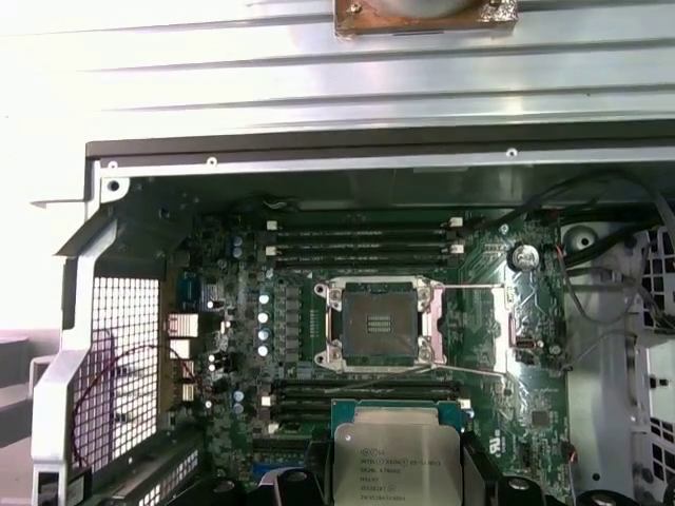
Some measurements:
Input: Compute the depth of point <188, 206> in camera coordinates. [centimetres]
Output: The depth is 28.9 cm.
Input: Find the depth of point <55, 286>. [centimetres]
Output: 37.5 cm.
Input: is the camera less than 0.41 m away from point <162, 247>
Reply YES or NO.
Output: YES
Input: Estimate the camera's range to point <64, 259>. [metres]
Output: The camera is 0.213 m from point <64, 259>.
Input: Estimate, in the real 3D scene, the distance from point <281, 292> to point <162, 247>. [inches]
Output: 3.9 in
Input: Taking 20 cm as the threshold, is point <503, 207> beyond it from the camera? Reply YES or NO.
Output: YES
